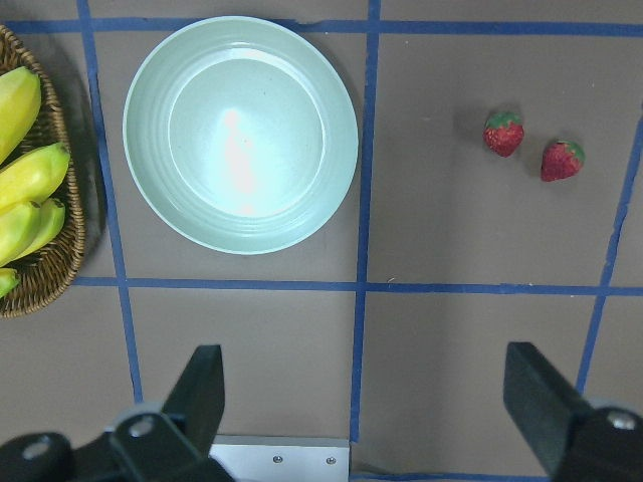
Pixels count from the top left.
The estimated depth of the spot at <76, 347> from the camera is 50 cm.
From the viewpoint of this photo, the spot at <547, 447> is 11 cm away.
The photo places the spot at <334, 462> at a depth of 53 cm.
